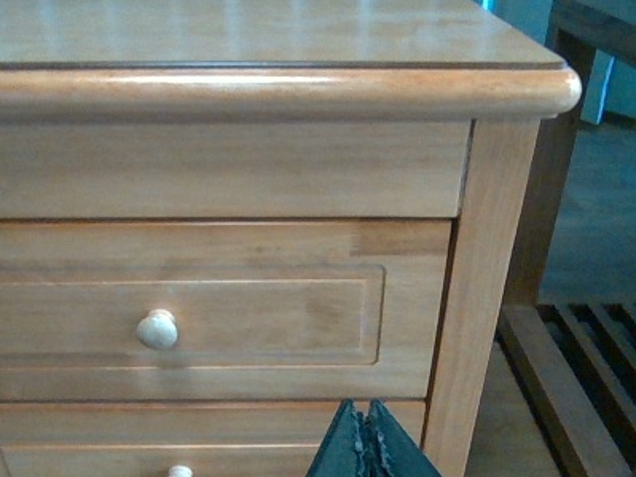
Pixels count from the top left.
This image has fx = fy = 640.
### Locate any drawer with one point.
x=24, y=310

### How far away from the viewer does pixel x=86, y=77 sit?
Roughly 12.5 inches

